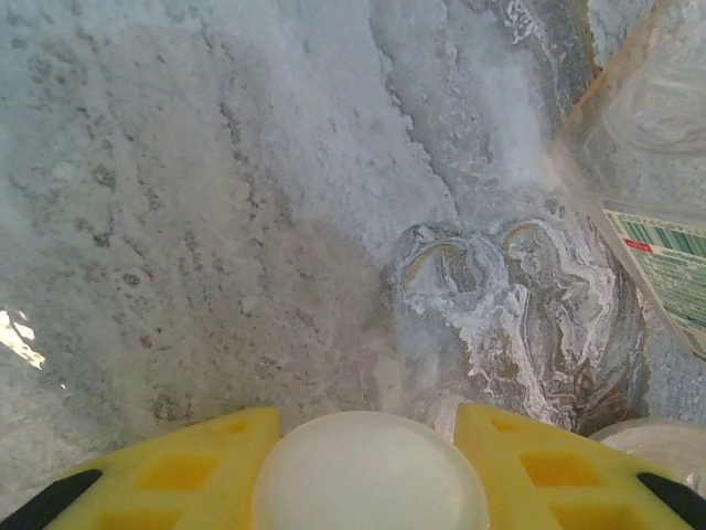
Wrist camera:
I'd like the distance from the camera to the white cap at (x=370, y=475).
Answer: Roughly 0.067 m.
Guess how far pixel (x=361, y=243) is from the lens.
Answer: Roughly 0.089 m.
How far away does pixel (x=504, y=27) sit from the point where this was shot?
Answer: Roughly 0.085 m.
Tell me the distance from the viewpoint to pixel (x=310, y=467).
Answer: Roughly 0.069 m.
Tell me the distance from the viewpoint to pixel (x=86, y=214).
Answer: Roughly 0.069 m.
From the camera, how far is pixel (x=321, y=496)?
Answer: Roughly 0.065 m.
Straight-line distance, the white cap at (x=370, y=475) to pixel (x=321, y=496)?
Answer: Roughly 0.008 m.
If you stretched a string from pixel (x=504, y=27) straight to pixel (x=370, y=64), how long would it be?
Answer: Roughly 0.030 m.
